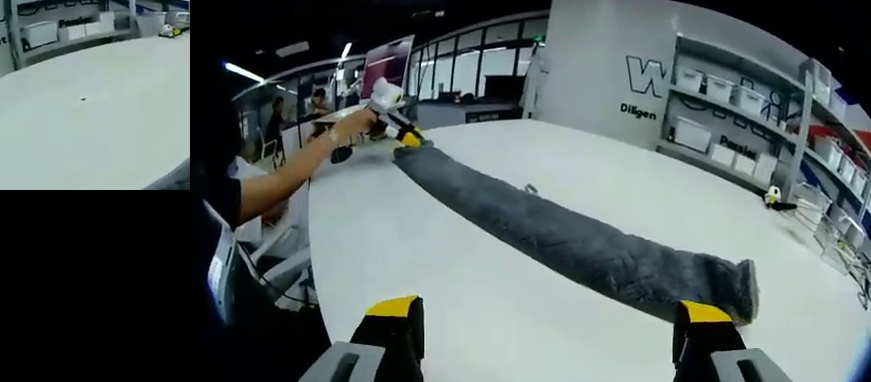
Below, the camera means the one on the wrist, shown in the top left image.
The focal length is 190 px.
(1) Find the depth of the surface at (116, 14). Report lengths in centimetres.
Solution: 268.9cm
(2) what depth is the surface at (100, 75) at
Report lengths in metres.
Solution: 0.547m
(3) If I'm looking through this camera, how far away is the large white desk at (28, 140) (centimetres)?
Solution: 29.7cm
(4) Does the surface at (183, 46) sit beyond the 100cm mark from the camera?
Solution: no
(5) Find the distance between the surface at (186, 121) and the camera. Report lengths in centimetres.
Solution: 26.6cm
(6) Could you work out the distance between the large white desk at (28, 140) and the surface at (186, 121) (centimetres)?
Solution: 25.1cm
